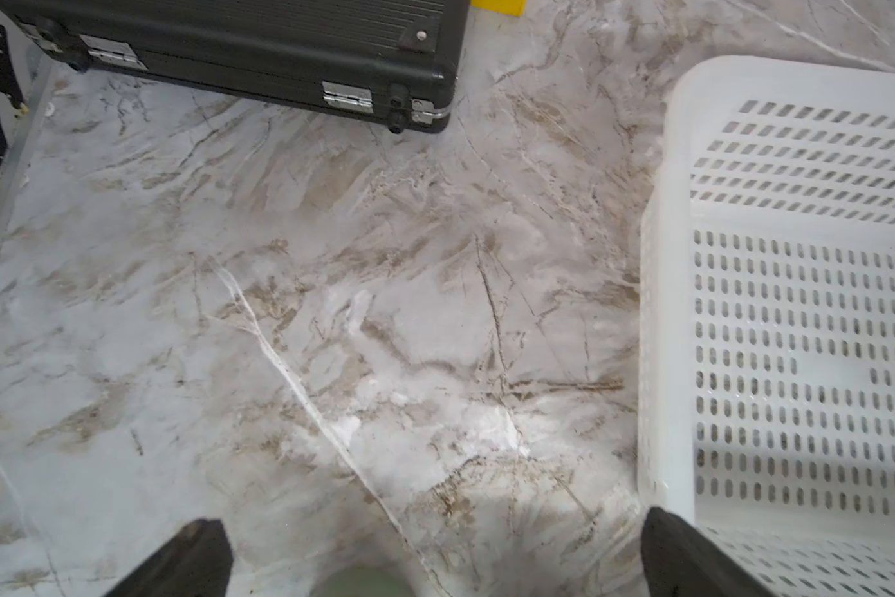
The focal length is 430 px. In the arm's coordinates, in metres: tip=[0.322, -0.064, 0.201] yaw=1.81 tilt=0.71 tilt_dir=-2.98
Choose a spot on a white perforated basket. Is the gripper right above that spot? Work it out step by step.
White perforated basket: at (852, 230)
Going straight down, the gripper lands at: (417, 449)
Error right in the image ≈ 0.310 m
Error up in the image ≈ 0.137 m
Image right, in the arm's axes = (cos(yaw), sin(yaw)) = (cos(1.81), sin(1.81)) = (-0.237, 0.972)
Image up, in the arm's axes = (-sin(yaw), cos(yaw)) = (-0.972, -0.237)
Move = error right × image right + error up × image up = 0.310 × (-0.237, 0.972) + 0.137 × (-0.972, -0.237) = (-0.207, 0.269) m
Target = tip + move = (0.322, -0.064) + (-0.207, 0.269) = (0.115, 0.205) m
Distance to move = √((-0.207)² + 0.269²) = 0.339 m
Lined up (within 0.02 m)? 0.339 ≥ 0.02, so no
